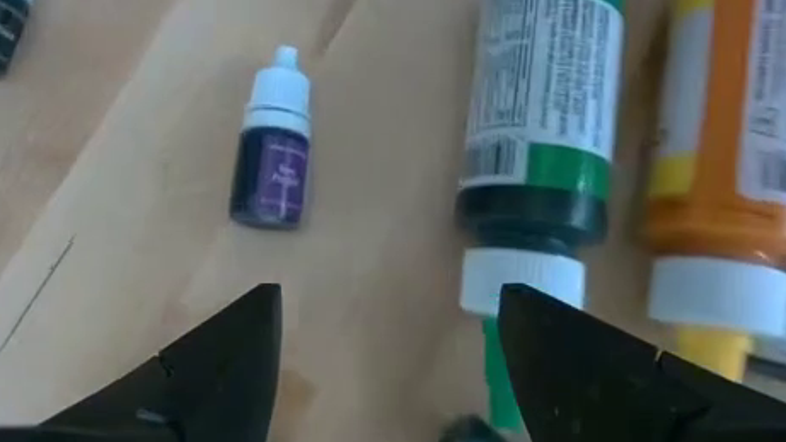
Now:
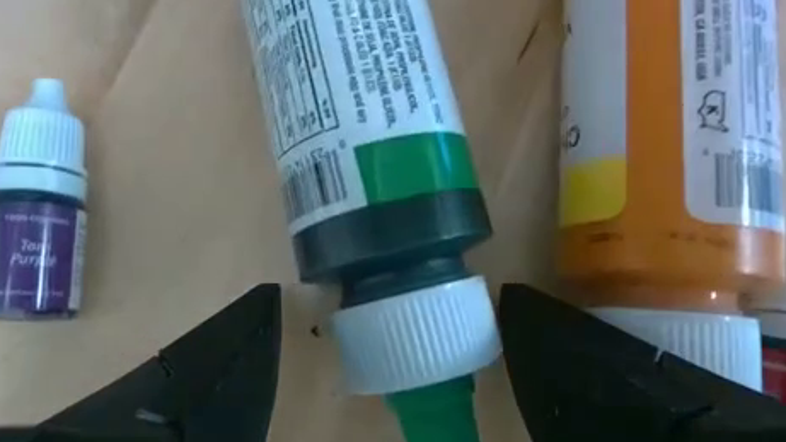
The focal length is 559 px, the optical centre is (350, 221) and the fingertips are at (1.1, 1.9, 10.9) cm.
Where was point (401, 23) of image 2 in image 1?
[594, 68]
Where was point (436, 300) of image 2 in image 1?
[546, 263]
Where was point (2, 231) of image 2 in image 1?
[266, 156]
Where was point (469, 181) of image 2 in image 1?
[602, 193]
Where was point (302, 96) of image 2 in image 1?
[506, 96]
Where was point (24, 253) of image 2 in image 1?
[280, 174]
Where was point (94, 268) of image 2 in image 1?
[306, 194]
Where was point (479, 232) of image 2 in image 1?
[596, 232]
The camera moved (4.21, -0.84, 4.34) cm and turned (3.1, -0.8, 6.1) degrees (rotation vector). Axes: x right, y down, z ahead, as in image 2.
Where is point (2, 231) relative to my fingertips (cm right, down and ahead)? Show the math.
Match in image 1: (266, 156)
Lens distortion: small
Without the rotation = (266, 156) rotated by (-3.1, 0.8, -6.1) degrees = (270, 195)
Parallax in x = 270 - 2 = 268 px
Pixels from centre = 270 - 350 = -80 px
Depth = (focal length * move right - pixels from centre * move ahead) / parallax = (559 * 4.21 - (-80) * 4.34) / 268 = (2353.39 - (-347.2)) / 268 = 2700.59 / 268 = 10.1 cm
Right of the camera = (x - centre x) * depth / focal length = (2 - 350) * 10.1 / 559 = -6.3 cm
Down from the camera = (y - centre y) * depth / focal length = (231 - 221) * 10.1 / 559 = 0.2 cm
From the fingertips = (right, down, depth) - fingertips = (-6.3, 0.2, 10.1) - (1.1, 1.9, 10.9) = (-7.4, -1.7, -0.8) cm
If I closed now, would that point be between the fingertips? no
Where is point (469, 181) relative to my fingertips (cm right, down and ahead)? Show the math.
Match in image 1: (602, 193)
Lens distortion: small
Without the rotation = (602, 193) rotated by (-3.1, 0.8, -6.1) degrees = (608, 196)
Parallax in x = 608 - 469 = 139 px
Pixels from centre = 608 - 350 = 258 px
Depth = (focal length * move right - pixels from centre * move ahead) / parallax = (559 * 4.21 - 258 * 4.34) / 139 = (2353.39 - 1119.72) / 139 = 1233.67 / 139 = 8.9 cm
Right of the camera = (x - centre x) * depth / focal length = (469 - 350) * 8.9 / 559 = 1.9 cm
Down from the camera = (y - centre y) * depth / focal length = (181 - 221) * 8.9 / 559 = -0.6 cm
From the fingertips = (right, down, depth) - fingertips = (1.9, -0.6, 8.9) - (1.1, 1.9, 10.9) = (0.8, -2.5, -2.0) cm
If I closed now, would that point be between the fingertips? no
